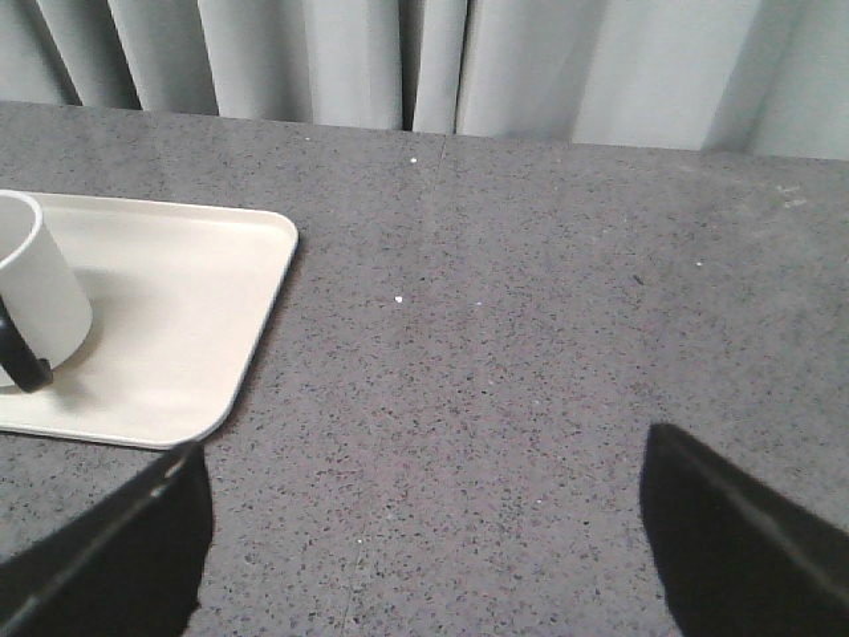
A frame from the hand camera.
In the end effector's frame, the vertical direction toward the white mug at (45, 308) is down.
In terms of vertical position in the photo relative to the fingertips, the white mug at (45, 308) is further up.
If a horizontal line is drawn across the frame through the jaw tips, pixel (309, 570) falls below it.
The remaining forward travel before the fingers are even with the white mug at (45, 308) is 25.7 centimetres.
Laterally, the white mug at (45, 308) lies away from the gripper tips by 22.2 centimetres to the left.
